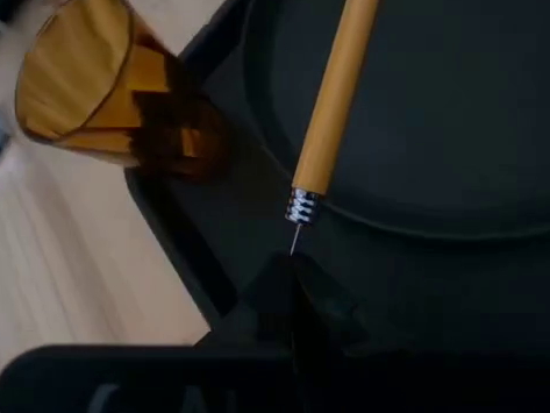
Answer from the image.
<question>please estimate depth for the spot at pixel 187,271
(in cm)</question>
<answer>Depth: 24 centimeters.</answer>
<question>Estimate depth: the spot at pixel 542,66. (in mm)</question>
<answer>202 millimeters.</answer>
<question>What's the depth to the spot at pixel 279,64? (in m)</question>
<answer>About 0.27 meters from the camera.</answer>
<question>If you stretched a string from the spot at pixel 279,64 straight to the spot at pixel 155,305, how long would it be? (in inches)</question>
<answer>Just about 8 inches.</answer>
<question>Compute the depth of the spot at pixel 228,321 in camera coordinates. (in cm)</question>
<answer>I'd estimate 7 centimeters.</answer>
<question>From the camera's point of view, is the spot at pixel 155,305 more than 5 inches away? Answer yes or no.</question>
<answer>Yes.</answer>
